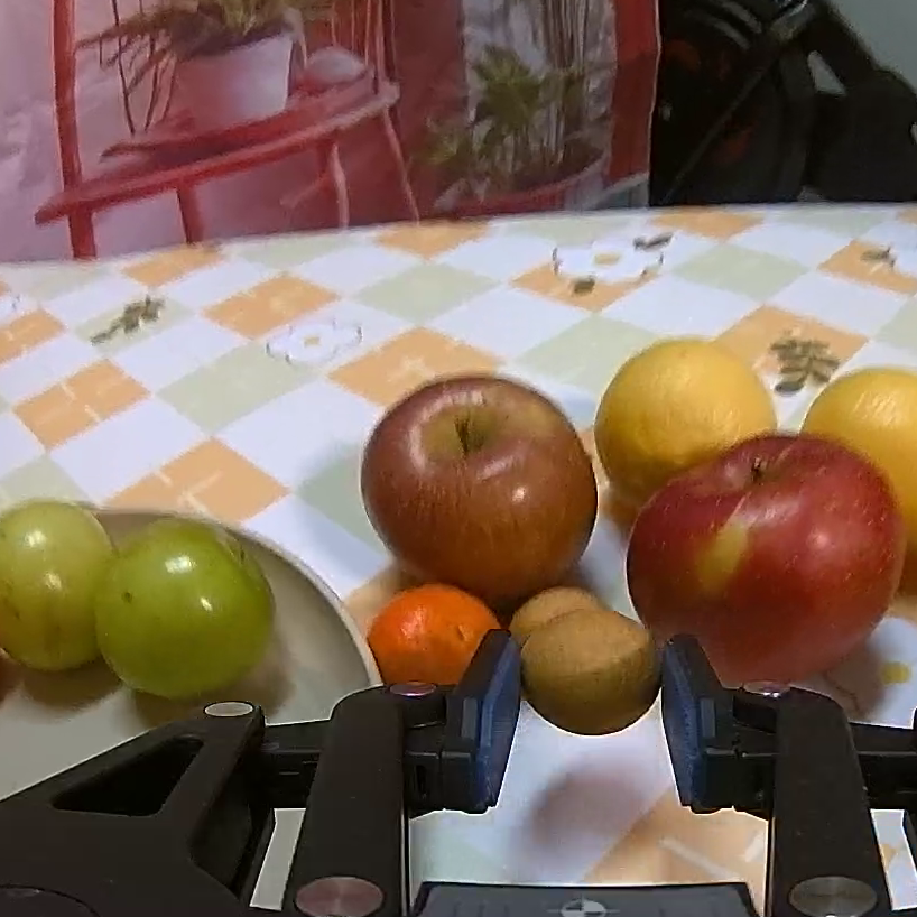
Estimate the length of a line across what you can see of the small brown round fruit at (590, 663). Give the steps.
Physical size ≈ 2.4 cm
Edges: (590, 607), (590, 735)
Size in pixels = 735 − 607 = 128 px
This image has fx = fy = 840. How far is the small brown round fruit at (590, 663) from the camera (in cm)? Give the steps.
Distance from the camera = focal length × physical size / size in pixels = 840 × 2.4 / 128 = 15.8 cm
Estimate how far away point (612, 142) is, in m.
1.269
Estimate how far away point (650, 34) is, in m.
1.210
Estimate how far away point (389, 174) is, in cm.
98.6
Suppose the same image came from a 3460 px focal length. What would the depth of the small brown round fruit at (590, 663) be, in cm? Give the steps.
Distance from the camera = focal length × physical size / size in pixels = 3460 × 2.4 / 128 = 64.9 cm
